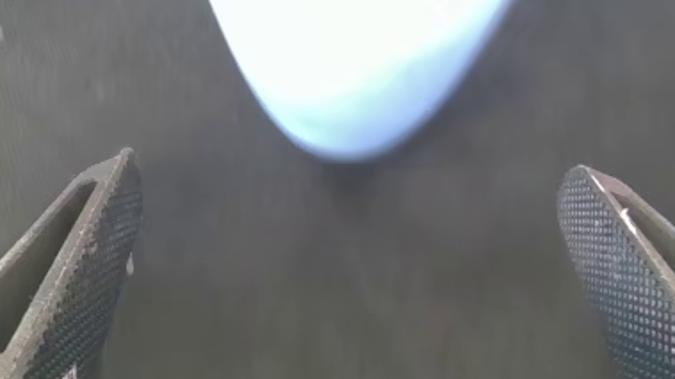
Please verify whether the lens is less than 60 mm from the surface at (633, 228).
No.
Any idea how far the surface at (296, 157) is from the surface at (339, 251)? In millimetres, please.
36 mm.
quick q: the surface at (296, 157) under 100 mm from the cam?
No.
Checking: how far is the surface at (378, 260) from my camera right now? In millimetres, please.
185 mm.
